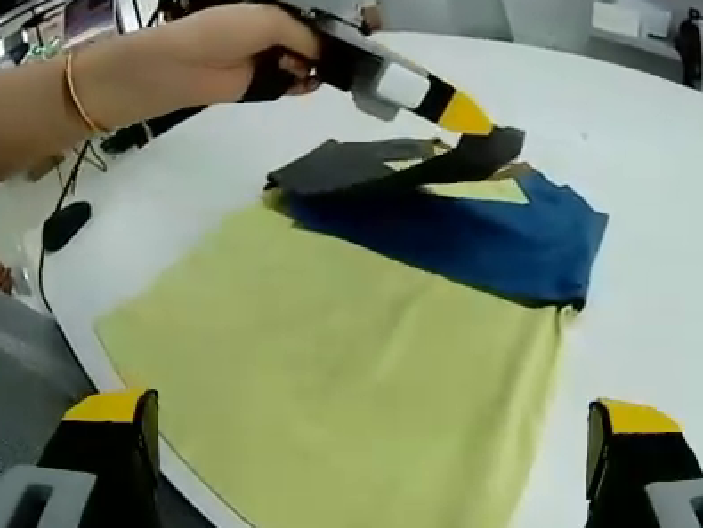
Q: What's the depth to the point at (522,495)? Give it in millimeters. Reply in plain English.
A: The point at (522,495) lies at roughly 173 mm from the camera.
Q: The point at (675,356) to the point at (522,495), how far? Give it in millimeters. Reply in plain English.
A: The direct distance between the point at (675,356) and the point at (522,495) works out to 165 mm.
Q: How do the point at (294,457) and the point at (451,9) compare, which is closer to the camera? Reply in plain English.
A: Checking the point at (294,457) against the point at (451,9), the one with less depth is the point at (294,457).
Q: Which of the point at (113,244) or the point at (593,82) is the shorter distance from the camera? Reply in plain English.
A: Of the two, the point at (113,244) and the point at (593,82), the one nearest the camera is the point at (113,244).
